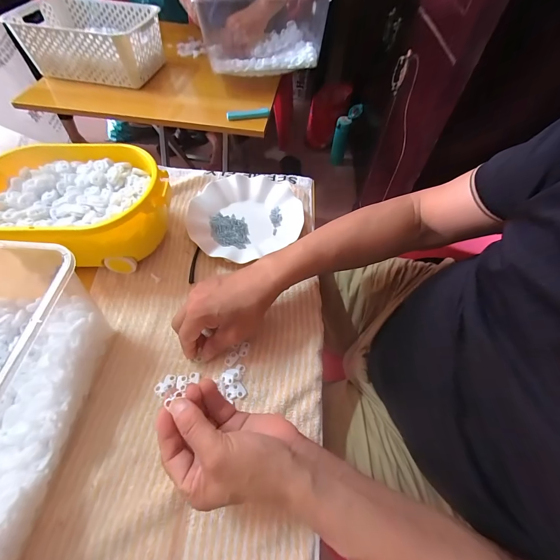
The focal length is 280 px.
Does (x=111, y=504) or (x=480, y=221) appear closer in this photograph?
(x=111, y=504)

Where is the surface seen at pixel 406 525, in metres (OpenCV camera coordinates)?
(0.102, 0.198, 0.225)

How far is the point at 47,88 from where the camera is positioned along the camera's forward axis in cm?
68.9

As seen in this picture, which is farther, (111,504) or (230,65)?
(230,65)

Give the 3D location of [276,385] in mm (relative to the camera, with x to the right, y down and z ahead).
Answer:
(-5, 126, 334)

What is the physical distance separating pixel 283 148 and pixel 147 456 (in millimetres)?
1377

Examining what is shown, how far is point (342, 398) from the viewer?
0.42 meters

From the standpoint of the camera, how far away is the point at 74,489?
10.82 inches

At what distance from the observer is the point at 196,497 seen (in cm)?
22.2

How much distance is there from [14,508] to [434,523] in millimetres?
343

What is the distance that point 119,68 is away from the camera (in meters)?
0.66

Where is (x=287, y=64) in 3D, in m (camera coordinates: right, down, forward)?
(0.019, -0.532, 0.688)

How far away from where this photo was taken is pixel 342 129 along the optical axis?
1.27m

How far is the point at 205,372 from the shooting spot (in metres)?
0.34

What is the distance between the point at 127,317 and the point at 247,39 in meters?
0.87

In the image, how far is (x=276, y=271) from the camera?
1.026ft

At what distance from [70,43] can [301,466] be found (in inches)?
36.84

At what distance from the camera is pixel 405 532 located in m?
0.22

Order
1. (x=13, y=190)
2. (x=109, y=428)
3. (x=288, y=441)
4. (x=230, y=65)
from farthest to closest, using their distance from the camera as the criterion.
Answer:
1. (x=230, y=65)
2. (x=13, y=190)
3. (x=109, y=428)
4. (x=288, y=441)

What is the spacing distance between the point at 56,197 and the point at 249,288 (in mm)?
302

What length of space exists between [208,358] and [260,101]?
27.46 inches

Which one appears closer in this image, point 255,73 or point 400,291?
point 400,291

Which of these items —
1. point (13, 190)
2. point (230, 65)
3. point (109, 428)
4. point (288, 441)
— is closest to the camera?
point (288, 441)
